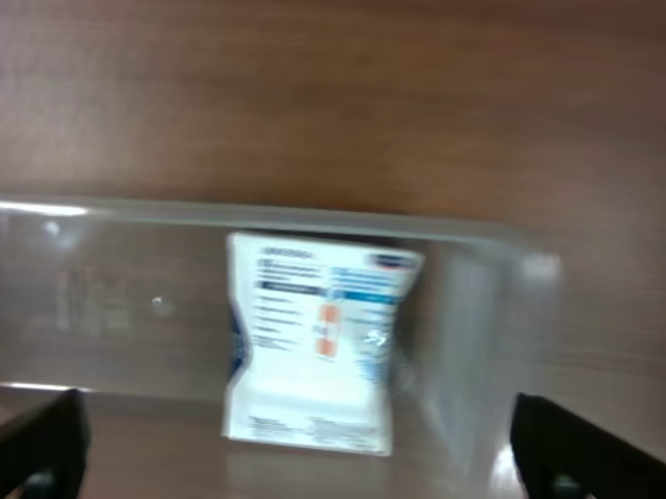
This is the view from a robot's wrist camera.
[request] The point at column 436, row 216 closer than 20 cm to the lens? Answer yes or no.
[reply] No.
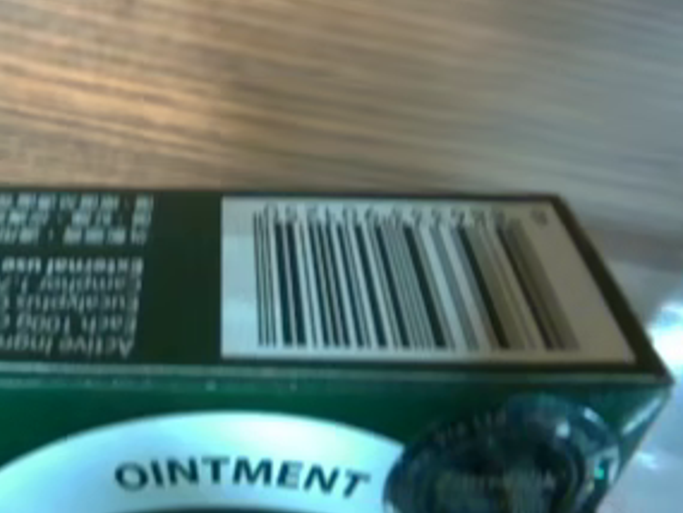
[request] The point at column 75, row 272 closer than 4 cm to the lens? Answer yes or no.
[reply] No.
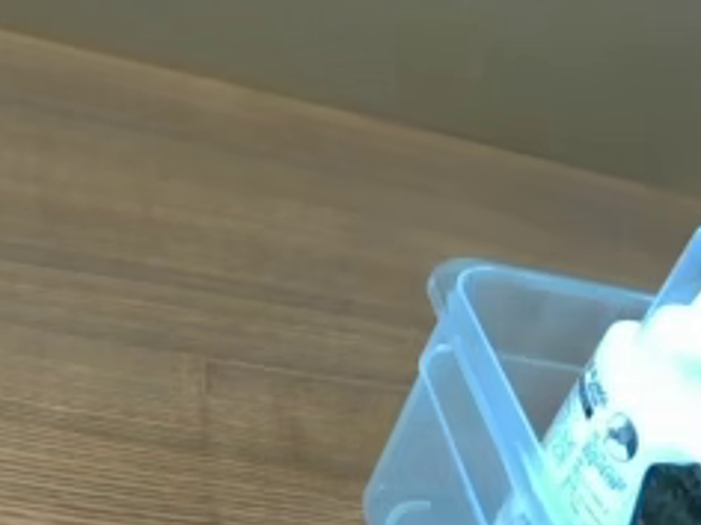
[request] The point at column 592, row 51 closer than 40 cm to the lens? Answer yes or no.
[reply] No.
